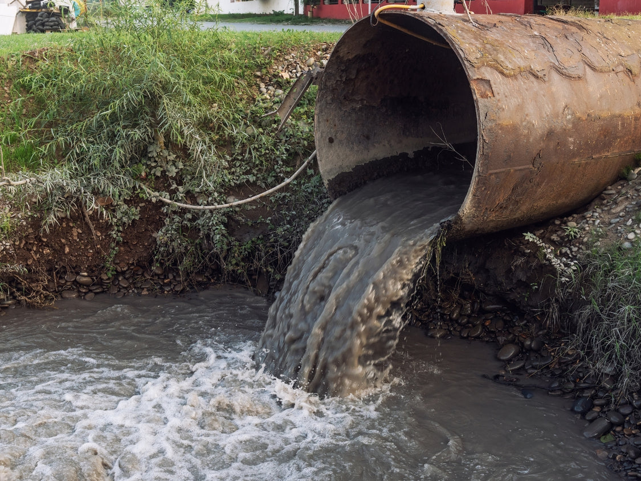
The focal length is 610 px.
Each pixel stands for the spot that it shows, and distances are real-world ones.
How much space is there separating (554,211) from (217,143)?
343cm

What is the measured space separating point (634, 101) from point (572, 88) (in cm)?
80

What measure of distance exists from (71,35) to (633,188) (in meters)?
5.97

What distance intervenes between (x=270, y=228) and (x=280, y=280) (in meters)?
0.52

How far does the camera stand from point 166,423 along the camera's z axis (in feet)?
13.2

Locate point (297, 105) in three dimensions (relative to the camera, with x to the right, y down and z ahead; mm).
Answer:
(-253, -1452, 6533)

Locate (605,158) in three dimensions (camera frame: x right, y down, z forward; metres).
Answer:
(2.16, -0.62, 4.62)

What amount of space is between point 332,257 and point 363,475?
5.49ft

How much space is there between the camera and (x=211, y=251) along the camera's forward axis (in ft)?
20.1

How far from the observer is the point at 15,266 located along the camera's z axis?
5.71 m

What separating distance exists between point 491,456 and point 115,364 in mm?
2948

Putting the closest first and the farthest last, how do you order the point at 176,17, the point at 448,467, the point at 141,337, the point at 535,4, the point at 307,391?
the point at 448,467, the point at 307,391, the point at 141,337, the point at 176,17, the point at 535,4

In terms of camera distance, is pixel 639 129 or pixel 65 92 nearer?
pixel 639 129

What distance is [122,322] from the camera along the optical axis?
5623 mm

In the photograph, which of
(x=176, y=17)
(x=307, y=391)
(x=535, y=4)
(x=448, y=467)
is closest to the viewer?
(x=448, y=467)

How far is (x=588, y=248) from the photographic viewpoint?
15.0 ft

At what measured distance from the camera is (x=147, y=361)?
16.1 feet

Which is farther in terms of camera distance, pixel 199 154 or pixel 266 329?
pixel 199 154

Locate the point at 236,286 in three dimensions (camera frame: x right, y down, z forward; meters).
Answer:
(-0.86, 0.48, 6.20)

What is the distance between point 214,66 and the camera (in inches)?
256

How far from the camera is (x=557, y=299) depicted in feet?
15.2

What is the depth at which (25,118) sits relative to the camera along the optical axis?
6.42 m

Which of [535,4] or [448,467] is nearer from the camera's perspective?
[448,467]
